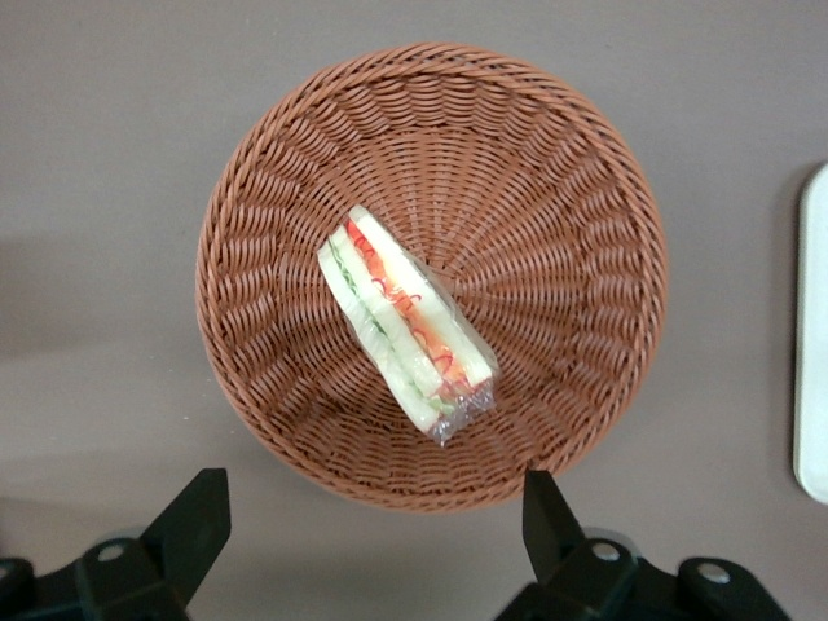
Question: What's the basket's width?
Answer: Approx. 11.3 in.

